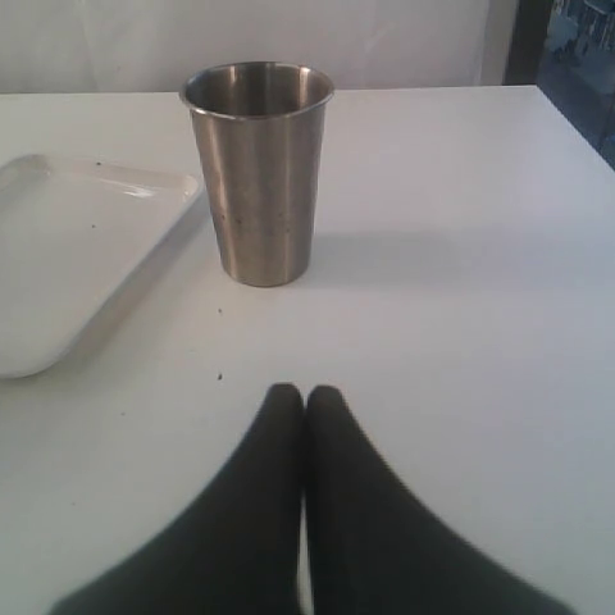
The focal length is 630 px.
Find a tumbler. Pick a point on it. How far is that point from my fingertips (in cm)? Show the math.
Where the fingertips would meet: at (304, 458), depth ≈ 12.0 cm
Tumbler: at (259, 174), depth ≈ 35.1 cm
Forward = object depth − fingertip depth = 35.1 − 12.0 = 23.1 cm
Right of the fingertips ≈ -2.2 cm
Down from the fingertips ≈ -9.3 cm
Total distance = √(forward² + right² + down²) = √(23.1² + (-2.2)² + (-9.3)²) = 25.0 cm
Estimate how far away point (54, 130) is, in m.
0.638
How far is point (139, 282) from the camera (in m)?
0.422
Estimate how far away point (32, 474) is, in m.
0.297
